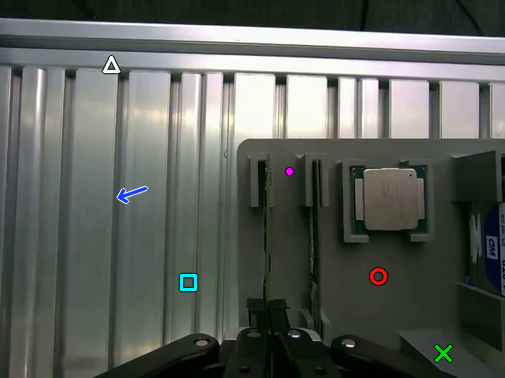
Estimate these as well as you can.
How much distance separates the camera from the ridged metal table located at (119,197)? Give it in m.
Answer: Around 0.231 metres.
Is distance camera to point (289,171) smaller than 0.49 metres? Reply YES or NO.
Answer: YES.
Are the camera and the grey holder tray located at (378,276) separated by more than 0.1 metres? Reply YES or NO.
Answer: YES.
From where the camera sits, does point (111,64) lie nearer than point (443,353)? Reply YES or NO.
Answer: NO.
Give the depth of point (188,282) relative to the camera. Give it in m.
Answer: Around 0.229 metres.
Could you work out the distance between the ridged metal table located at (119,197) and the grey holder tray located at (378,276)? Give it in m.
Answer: Around 0.200 metres.
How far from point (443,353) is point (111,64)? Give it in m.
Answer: Around 0.305 metres.
